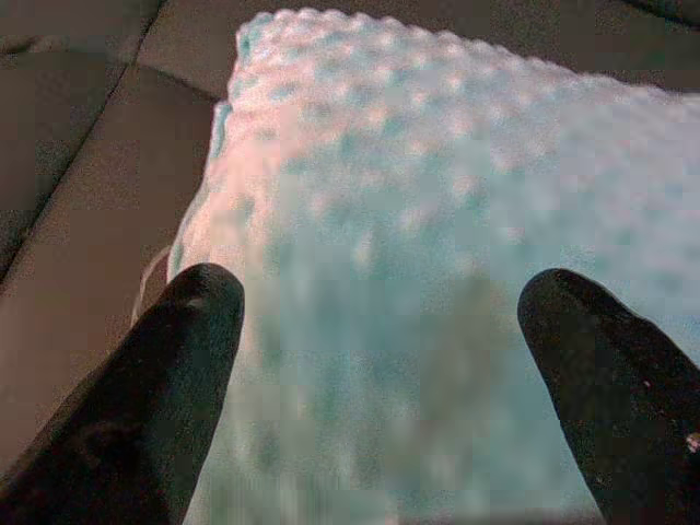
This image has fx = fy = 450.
I want the depth gap: how far behind pixel (x=187, y=410) is pixel (x=327, y=443)?
Around 0.048 metres.

The pillow near (x=436, y=197) is how far from the camera?
Around 0.144 metres.

how far away is pixel (x=354, y=147) from the camera in this shot
Around 0.152 metres.

Can you tell if pixel (x=512, y=138) is more than 0.34 metres away from the camera? (Y/N)
N.

pixel (x=428, y=433) vs pixel (x=603, y=155), which is further away
Pixel (x=603, y=155).

